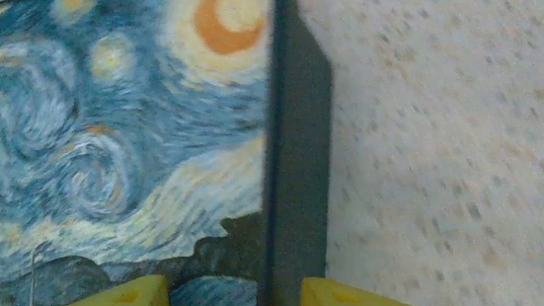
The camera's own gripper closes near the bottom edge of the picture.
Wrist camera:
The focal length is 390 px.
**To center the gripper on the box @ (91,140), go left or right?
1. left 2. right**
1. left

**how far till the fingertips are even with the box @ (91,140)
1. 4 cm 2. 6 cm**
1. 4 cm

